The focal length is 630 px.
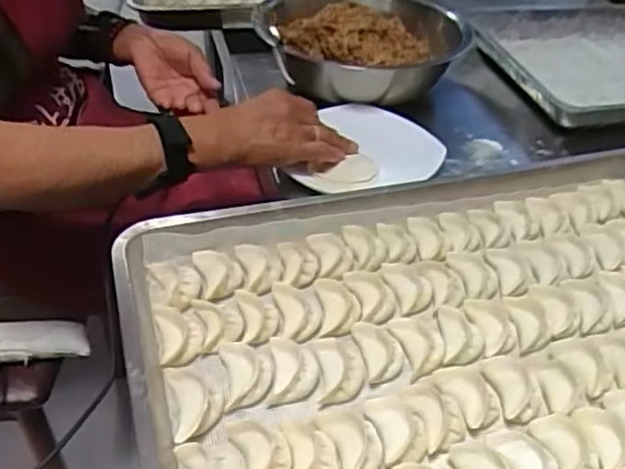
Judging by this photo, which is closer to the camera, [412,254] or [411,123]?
[412,254]

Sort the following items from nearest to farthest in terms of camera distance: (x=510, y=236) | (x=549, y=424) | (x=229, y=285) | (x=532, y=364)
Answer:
(x=549, y=424) < (x=532, y=364) < (x=229, y=285) < (x=510, y=236)

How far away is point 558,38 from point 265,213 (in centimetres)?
70.5

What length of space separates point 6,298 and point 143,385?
36.0 cm

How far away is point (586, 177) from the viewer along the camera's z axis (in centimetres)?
67.4

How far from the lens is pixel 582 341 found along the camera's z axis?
1.624 feet

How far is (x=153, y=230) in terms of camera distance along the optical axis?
0.56 metres

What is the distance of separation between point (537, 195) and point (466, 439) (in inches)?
12.47

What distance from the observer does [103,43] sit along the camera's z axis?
845 millimetres

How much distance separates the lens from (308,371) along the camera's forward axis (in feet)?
1.55

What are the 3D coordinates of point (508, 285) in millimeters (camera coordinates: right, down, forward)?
(175, 46, 557)

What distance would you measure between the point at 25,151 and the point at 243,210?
0.611ft

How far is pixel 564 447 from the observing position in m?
0.42

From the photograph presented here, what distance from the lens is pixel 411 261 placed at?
1.940 ft

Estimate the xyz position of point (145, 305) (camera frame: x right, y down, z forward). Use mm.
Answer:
(-134, 58, 518)

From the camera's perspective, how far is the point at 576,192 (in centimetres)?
66.3

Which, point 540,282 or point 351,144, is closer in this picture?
point 540,282

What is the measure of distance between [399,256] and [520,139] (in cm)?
31.1

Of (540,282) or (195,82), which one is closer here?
(540,282)

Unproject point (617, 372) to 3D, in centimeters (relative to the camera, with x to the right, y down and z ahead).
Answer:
(23.6, 10.7, 47.5)

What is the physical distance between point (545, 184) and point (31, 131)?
499 millimetres

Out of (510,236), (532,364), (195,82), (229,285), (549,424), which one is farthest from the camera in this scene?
(195,82)

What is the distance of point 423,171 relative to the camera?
722 millimetres
